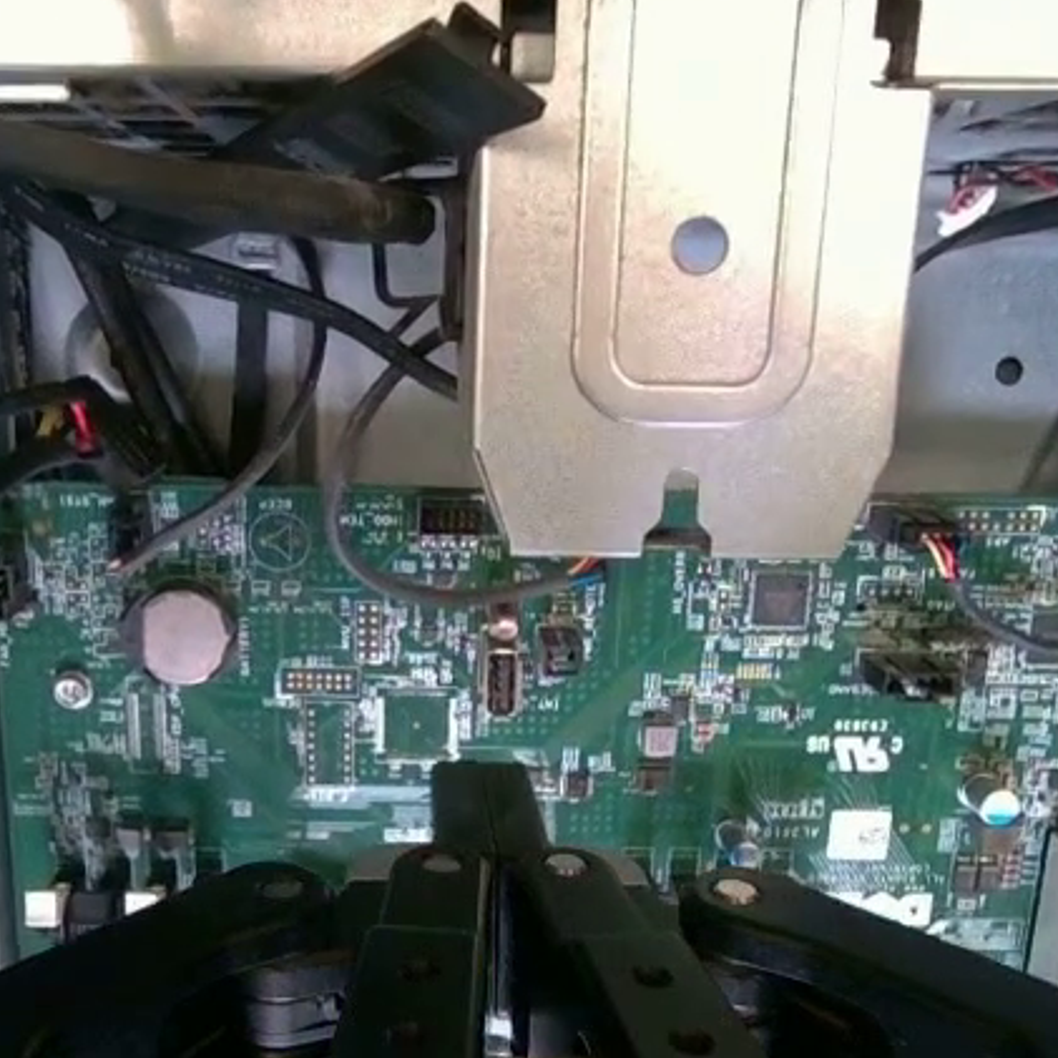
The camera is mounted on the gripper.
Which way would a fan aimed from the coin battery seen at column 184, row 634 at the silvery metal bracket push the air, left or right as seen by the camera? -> right
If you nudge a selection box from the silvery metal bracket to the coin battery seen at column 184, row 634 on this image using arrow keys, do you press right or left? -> left
